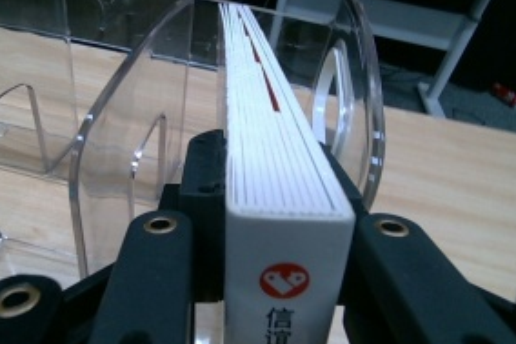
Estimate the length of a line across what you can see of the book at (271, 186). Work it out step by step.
Real size ≈ 2.0 cm
Opposite edges: (226, 187), (340, 186)
Size in the image = √((340 − 226)² + (187 − 186)²) = 114 px
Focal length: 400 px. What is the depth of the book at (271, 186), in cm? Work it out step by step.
Distance from the camera = focal length × real size / size in the image = 400 × 2.0 / 114 = 7.0 cm
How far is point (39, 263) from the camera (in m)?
0.216
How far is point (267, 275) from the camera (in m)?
0.066
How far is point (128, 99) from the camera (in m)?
0.144
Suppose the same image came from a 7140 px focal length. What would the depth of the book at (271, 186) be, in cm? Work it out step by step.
Distance from the camera = focal length × real size / size in the image = 7140 × 2.0 / 114 = 125.3 cm
